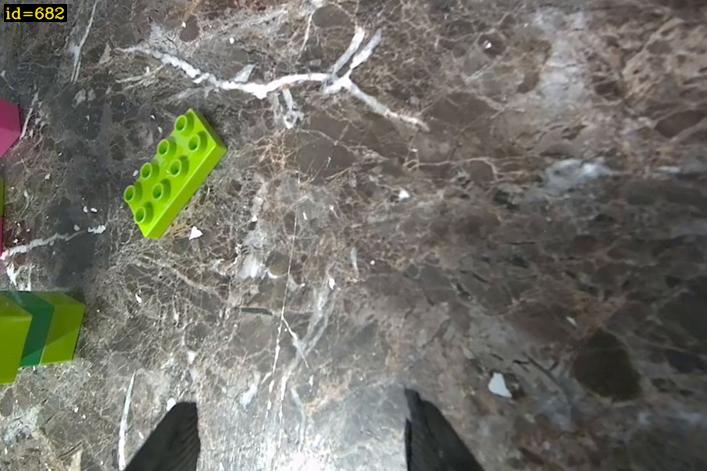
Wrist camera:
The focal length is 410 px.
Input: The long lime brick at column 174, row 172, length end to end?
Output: roughly 6.5cm
